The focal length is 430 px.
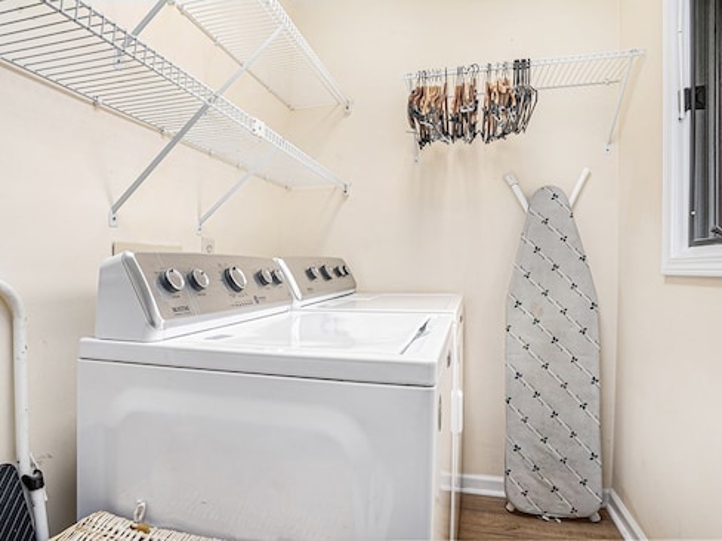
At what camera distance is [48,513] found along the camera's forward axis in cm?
99

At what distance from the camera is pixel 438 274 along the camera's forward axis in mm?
2295

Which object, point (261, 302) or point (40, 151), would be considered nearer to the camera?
point (40, 151)

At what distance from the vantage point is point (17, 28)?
91 cm

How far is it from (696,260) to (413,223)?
1241mm

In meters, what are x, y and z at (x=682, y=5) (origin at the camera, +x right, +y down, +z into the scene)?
(1.13, -0.94, 1.56)

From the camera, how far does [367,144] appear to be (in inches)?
94.6

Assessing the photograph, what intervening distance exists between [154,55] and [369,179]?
1.57 m

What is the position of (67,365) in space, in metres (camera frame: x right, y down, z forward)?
(-0.74, 0.24, 1.04)

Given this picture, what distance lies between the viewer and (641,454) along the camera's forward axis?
178cm

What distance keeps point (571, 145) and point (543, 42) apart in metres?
0.55

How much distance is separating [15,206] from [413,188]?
179 centimetres

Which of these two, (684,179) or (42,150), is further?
(684,179)

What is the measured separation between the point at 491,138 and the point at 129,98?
4.98 ft

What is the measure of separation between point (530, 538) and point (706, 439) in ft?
2.93

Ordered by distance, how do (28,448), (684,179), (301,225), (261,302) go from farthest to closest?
(301,225) → (684,179) → (261,302) → (28,448)

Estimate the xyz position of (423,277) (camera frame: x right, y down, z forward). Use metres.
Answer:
(0.33, 0.04, 2.32)

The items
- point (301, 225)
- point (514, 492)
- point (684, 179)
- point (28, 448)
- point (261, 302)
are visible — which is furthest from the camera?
point (301, 225)

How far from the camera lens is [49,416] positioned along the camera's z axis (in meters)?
1.00

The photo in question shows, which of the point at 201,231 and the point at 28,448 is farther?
the point at 201,231

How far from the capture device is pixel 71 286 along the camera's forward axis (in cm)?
105

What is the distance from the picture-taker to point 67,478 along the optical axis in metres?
1.04

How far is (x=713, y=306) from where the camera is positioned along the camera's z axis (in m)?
1.28
